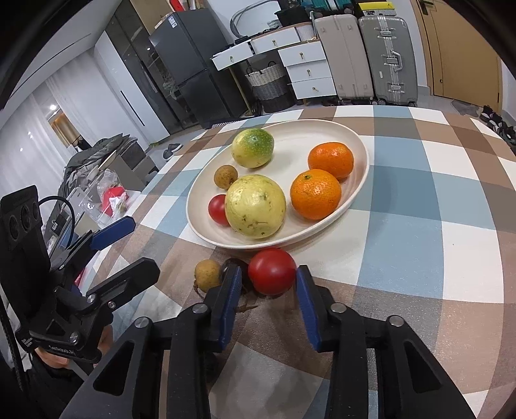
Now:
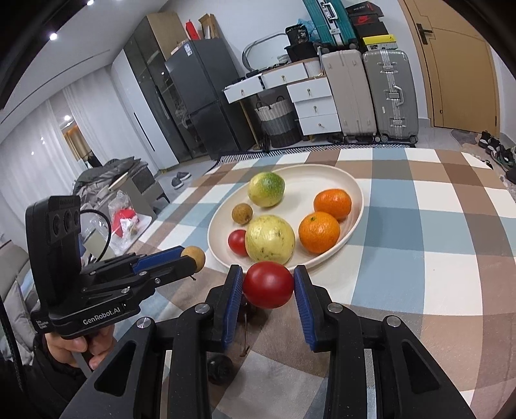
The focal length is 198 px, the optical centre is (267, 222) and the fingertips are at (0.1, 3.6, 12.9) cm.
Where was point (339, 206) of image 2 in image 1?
[339, 163]
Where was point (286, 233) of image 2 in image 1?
[273, 195]
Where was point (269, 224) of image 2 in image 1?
[251, 185]
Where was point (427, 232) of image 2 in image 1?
[443, 199]
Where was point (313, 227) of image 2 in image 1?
[308, 187]
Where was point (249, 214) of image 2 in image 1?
[234, 177]
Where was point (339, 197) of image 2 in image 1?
[339, 152]
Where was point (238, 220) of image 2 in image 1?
[222, 185]
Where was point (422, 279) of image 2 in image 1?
[440, 255]
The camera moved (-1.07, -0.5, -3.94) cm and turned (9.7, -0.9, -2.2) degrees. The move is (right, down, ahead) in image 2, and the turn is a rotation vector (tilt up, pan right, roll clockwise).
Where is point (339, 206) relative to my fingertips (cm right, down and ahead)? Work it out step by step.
Same point in image 1: (339, 163)
Lens distortion: small
Without the rotation = (339, 163) rotated by (-9.7, 0.9, 2.2) degrees = (342, 201)
Disparity in y = 201 − 206 = -5 px, too small to triangulate
Estimated depth ≈ 21.4 cm
Right of the camera ≈ 8.2 cm
Down from the camera ≈ -1.8 cm
Offset = (right, down, depth) − fingertips = (8.2, -1.8, 21.4) − (0.1, 3.6, 12.9) = (8.1, -5.4, 8.5) cm
Between the fingers? no
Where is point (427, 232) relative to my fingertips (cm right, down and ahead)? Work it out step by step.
Same point in image 1: (443, 199)
Lens distortion: too large to triangulate
Estimated depth ≈ 17.6 cm
Right of the camera ≈ 18.6 cm
Down from the camera ≈ 1.1 cm
Offset = (right, down, depth) − fingertips = (18.6, 1.1, 17.6) − (0.1, 3.6, 12.9) = (18.5, -2.5, 4.7) cm
Between the fingers? no
